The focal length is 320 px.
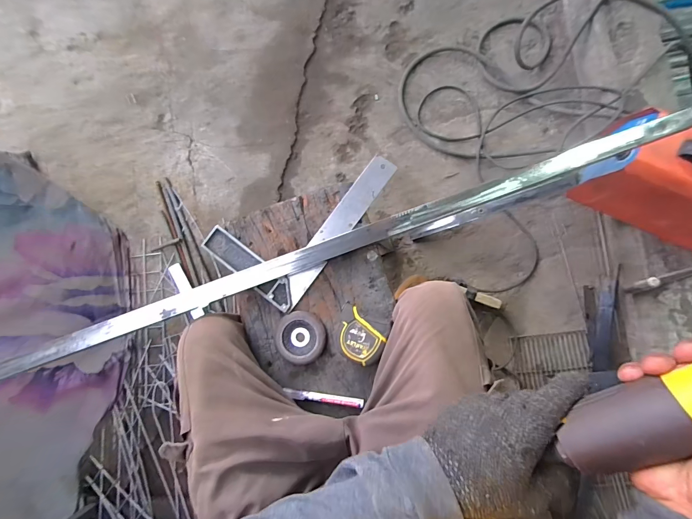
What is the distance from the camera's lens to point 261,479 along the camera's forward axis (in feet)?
1.325

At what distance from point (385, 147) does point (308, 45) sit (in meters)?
0.416

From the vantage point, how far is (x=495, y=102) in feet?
3.053

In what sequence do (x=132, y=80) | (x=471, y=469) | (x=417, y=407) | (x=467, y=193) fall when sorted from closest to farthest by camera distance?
(x=471, y=469)
(x=417, y=407)
(x=467, y=193)
(x=132, y=80)

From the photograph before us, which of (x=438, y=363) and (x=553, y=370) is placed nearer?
(x=438, y=363)

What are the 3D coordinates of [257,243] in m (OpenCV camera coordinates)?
(-0.149, -0.027, 0.547)

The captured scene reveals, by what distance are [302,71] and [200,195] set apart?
0.500m

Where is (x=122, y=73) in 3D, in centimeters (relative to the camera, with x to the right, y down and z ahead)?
(-75.7, -62.9, 109.8)

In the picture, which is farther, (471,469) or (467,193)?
(467,193)

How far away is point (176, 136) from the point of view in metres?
1.045

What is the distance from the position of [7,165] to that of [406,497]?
1.208 metres

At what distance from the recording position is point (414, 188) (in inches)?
36.59

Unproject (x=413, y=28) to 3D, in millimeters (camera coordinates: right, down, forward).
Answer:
(204, -697, 979)

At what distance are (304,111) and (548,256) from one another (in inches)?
32.36

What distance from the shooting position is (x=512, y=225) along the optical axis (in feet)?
2.928

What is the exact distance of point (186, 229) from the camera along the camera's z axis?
0.996 metres

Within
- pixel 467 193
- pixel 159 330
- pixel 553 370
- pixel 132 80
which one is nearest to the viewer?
pixel 467 193

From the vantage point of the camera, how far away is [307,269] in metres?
0.522

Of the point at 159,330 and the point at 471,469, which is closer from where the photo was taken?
the point at 471,469

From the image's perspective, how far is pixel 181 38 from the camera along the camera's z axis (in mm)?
1079

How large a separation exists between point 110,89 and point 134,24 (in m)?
0.246

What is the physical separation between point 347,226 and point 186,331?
0.300 meters

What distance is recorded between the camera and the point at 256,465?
0.404 meters
